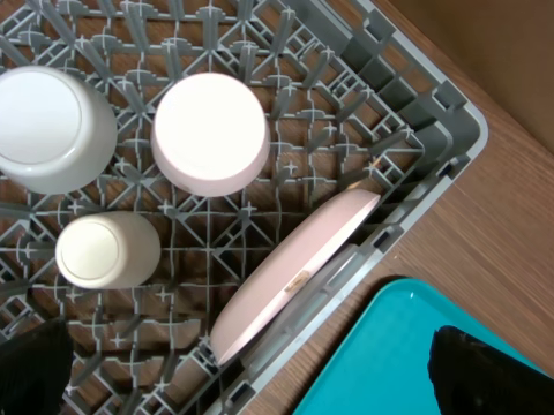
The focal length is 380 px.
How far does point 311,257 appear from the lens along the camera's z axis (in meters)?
0.22

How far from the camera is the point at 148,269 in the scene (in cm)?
34.1

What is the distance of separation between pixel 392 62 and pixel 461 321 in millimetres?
300

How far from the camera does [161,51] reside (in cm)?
41.0

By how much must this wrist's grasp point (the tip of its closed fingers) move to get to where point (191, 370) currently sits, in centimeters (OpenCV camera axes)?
(-8.4, 13.8, 29.4)

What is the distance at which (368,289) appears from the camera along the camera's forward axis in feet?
1.44

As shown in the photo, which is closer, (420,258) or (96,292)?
(96,292)

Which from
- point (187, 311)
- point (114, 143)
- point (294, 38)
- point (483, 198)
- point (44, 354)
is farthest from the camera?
point (483, 198)

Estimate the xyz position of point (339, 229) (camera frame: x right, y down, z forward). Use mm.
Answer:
(38, 14, 231)

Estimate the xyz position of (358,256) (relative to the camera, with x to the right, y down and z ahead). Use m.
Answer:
(0.074, 0.045, 0.350)

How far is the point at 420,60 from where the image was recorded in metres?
0.36

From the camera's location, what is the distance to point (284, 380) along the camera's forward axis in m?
0.41

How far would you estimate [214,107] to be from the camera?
0.33 m

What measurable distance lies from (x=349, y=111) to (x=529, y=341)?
353 millimetres

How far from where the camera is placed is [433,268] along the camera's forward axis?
45.6 centimetres

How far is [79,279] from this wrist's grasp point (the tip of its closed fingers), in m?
0.23

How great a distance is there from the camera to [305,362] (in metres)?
0.42

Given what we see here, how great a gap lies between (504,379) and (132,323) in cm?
37.0

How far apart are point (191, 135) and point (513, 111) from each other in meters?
0.41

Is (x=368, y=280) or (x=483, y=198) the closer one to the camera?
(x=368, y=280)

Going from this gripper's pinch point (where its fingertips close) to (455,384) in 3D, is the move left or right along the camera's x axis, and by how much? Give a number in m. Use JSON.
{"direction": "right", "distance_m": 0.048}

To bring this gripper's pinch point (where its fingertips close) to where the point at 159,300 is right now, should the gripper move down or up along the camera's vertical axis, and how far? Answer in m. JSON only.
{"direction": "down", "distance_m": 0.064}

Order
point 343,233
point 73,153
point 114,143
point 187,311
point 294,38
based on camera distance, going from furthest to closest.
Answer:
point 294,38
point 187,311
point 114,143
point 73,153
point 343,233

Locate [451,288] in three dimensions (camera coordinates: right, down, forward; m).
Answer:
(0.207, 0.097, 0.457)

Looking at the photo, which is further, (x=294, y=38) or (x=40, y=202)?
(x=294, y=38)

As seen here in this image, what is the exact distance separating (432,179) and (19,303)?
1.401 feet

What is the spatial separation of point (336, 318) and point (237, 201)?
0.17 meters
